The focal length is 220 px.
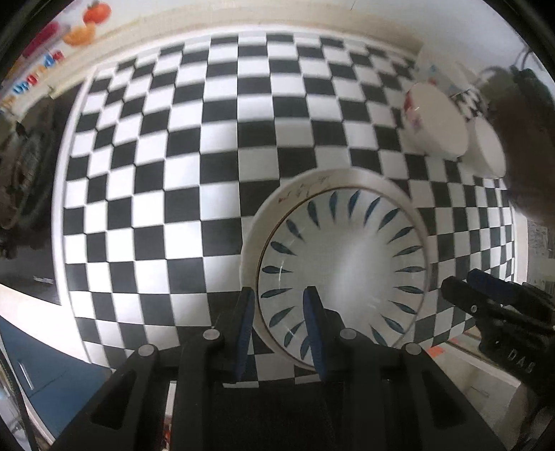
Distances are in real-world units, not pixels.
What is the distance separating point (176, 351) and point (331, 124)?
0.858 ft

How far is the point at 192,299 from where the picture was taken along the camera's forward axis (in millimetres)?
207

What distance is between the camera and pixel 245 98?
224 mm

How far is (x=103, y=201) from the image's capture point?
0.640 feet

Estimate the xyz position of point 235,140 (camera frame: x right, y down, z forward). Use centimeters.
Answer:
(-4.5, -9.1, 21.9)

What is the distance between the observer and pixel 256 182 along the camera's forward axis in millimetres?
220

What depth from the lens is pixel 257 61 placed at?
229 millimetres

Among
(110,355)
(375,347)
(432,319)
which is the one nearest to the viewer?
(375,347)

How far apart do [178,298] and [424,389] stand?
0.734ft

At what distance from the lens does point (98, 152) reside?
0.644ft

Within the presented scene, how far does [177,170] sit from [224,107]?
90mm

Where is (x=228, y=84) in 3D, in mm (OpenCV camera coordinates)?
(-59, -172, 221)

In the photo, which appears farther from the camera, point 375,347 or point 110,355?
point 110,355

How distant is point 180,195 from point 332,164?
167 mm

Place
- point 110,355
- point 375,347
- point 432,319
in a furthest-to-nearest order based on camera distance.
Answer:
point 432,319 > point 110,355 > point 375,347

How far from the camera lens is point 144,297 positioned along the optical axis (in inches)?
7.81

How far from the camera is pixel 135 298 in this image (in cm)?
19.7

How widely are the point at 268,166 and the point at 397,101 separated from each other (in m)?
0.231

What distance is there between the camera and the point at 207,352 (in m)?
0.066

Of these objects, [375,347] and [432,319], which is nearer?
[375,347]

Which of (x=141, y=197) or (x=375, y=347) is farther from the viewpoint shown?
(x=141, y=197)

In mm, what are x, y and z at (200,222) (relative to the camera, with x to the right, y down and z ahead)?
(-77, -3, 211)

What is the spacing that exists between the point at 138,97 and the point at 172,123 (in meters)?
0.078
